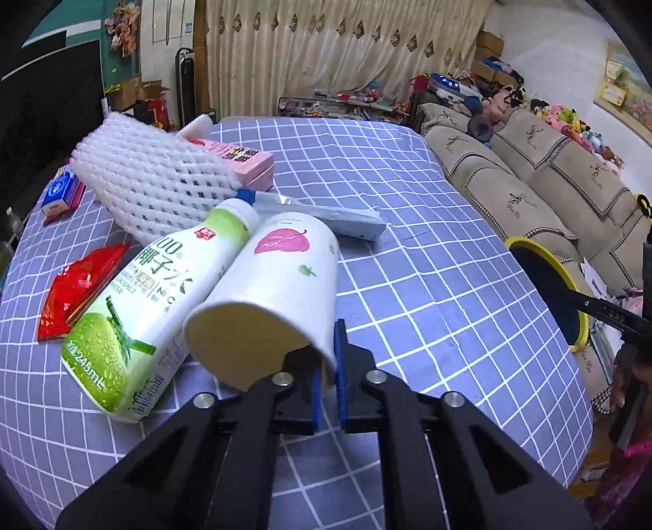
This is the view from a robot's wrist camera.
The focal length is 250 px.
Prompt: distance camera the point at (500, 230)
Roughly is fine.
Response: 1004 mm.

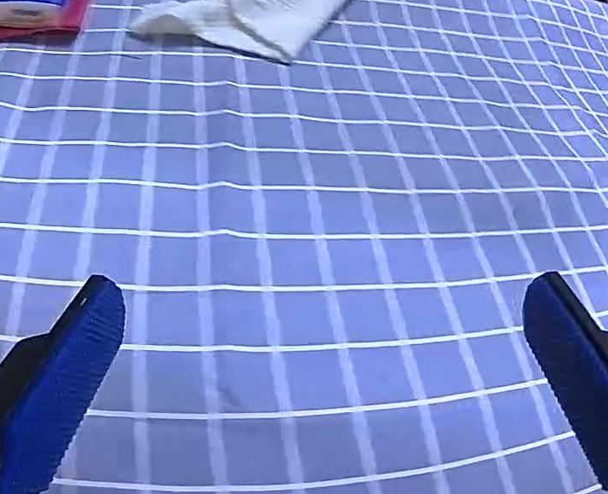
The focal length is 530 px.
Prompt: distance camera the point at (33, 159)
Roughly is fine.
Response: 228 mm.

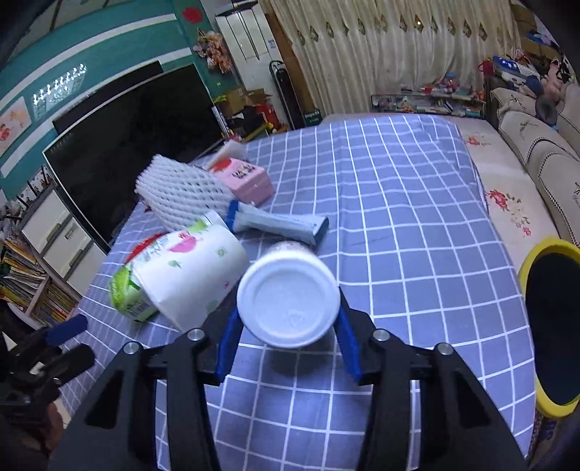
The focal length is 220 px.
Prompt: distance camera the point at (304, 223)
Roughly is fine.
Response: 198 mm.

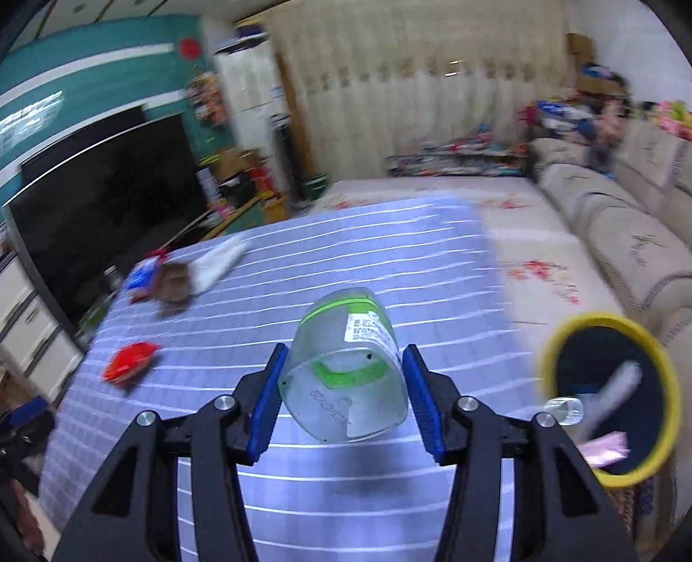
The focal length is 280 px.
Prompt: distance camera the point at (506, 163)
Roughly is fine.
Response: 1951 mm.

